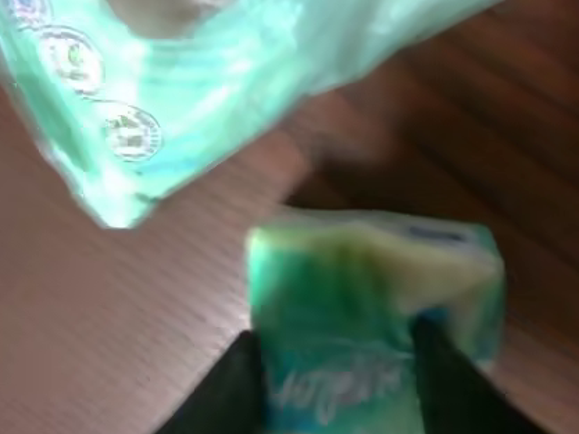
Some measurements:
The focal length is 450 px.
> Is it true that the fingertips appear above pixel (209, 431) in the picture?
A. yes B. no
A
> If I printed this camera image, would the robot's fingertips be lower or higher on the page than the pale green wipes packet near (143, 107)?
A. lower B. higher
A
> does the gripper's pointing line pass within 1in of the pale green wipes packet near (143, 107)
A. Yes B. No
B
